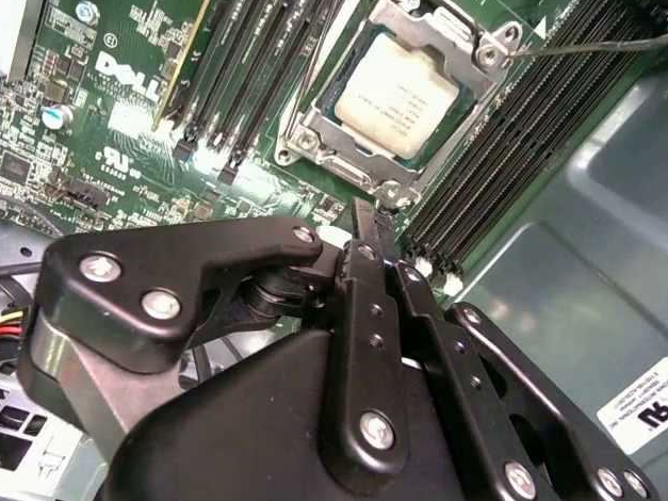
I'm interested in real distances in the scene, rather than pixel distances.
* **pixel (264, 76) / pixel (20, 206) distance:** 13 cm
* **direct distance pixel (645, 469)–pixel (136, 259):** 15 cm
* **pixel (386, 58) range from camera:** 17 cm
